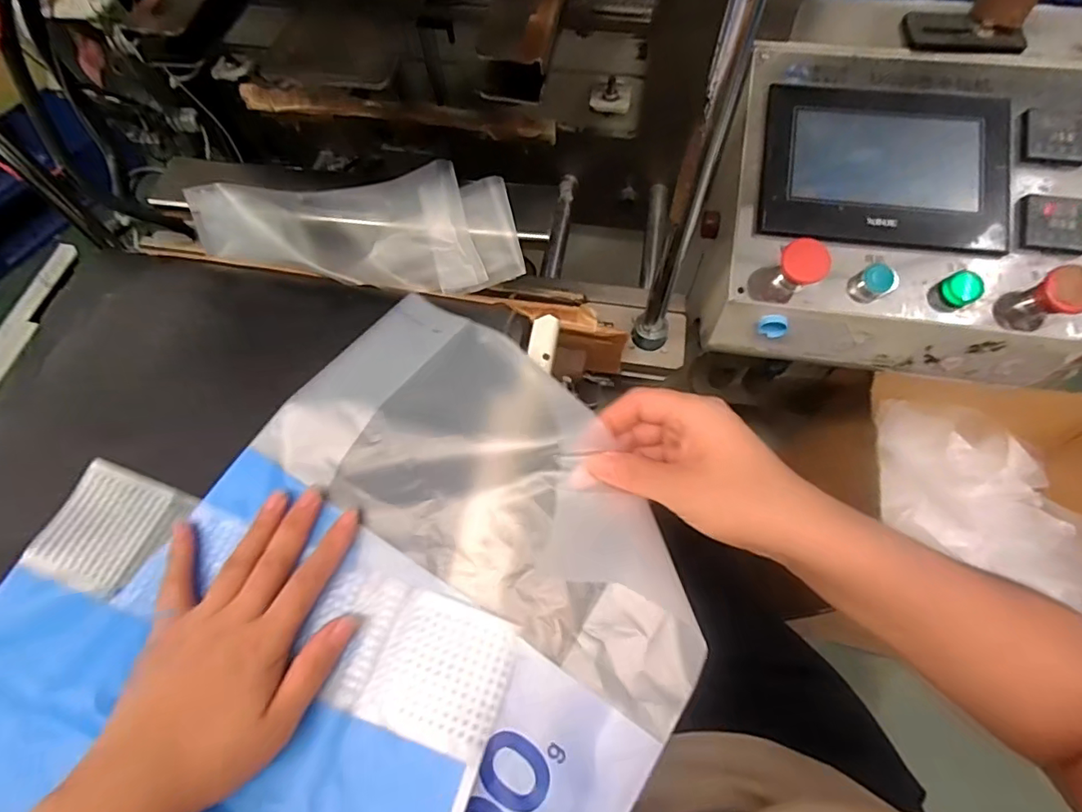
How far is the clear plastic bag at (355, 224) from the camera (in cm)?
43.9
